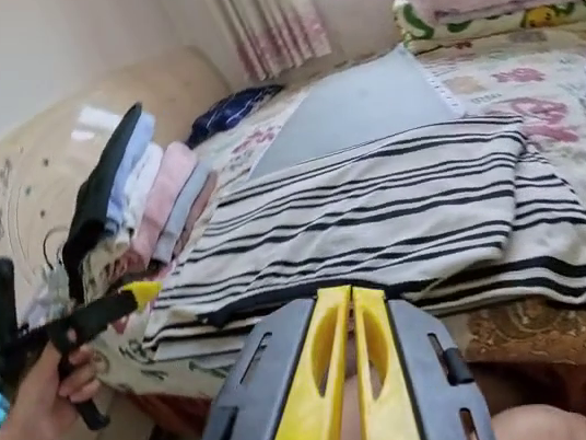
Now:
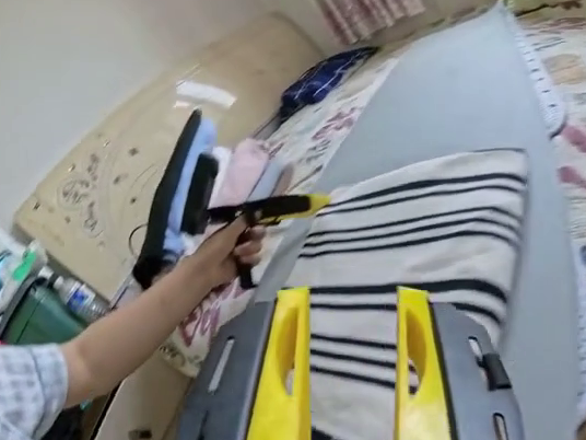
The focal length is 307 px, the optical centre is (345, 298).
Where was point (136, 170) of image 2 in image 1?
[46, 182]
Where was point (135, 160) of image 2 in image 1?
[46, 171]
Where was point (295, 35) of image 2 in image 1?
[207, 69]
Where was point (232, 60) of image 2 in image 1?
[148, 86]
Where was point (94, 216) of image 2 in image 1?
[2, 226]
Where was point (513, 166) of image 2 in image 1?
[436, 131]
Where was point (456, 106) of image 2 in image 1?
[375, 112]
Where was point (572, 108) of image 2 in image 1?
[470, 106]
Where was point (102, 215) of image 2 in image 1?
[10, 226]
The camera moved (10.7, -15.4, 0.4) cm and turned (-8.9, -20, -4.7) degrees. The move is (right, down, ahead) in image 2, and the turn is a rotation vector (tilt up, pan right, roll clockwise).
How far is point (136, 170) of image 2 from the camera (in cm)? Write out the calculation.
In image 1: (46, 182)
Lens distortion: too large to triangulate
Depth ≈ 114.5 cm
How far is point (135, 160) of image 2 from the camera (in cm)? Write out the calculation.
In image 1: (46, 171)
Lens distortion: too large to triangulate
Depth ≈ 113.9 cm
